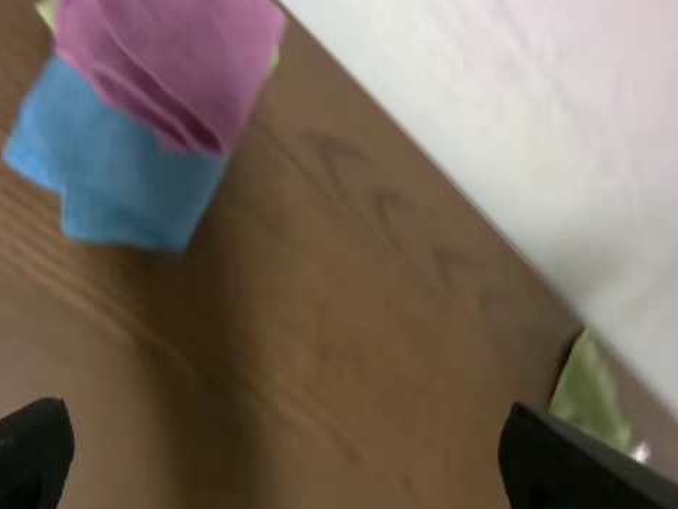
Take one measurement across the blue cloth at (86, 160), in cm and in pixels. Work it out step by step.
Real size ≈ 13.0 cm
Opposite edges: (17, 119), (195, 226)
Apparent size = √((195 − 17)² + (226 − 119)²) = 208 px
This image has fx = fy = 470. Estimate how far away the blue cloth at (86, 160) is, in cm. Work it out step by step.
Depth = focal length × real size ÷ apparent size = 470 × 13.0 ÷ 208 = 29.4 cm
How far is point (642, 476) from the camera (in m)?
0.063
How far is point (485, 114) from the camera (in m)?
0.496
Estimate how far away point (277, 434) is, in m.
0.397
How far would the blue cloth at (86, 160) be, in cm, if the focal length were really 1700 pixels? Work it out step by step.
Depth = focal length × real size ÷ apparent size = 1700 × 13.0 ÷ 208 = 106.2 cm
